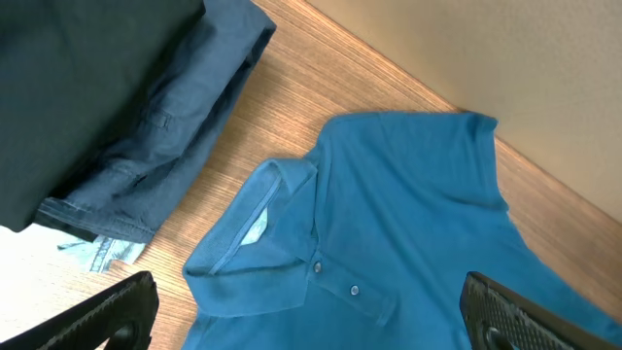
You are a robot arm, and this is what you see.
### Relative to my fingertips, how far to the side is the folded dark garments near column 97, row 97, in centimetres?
left 14.3

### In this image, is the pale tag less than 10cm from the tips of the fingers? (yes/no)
no

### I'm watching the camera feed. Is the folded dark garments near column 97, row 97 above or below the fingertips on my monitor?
above

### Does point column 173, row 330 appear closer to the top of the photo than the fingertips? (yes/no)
no

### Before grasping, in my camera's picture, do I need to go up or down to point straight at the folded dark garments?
up

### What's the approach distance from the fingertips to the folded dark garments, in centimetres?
14.1

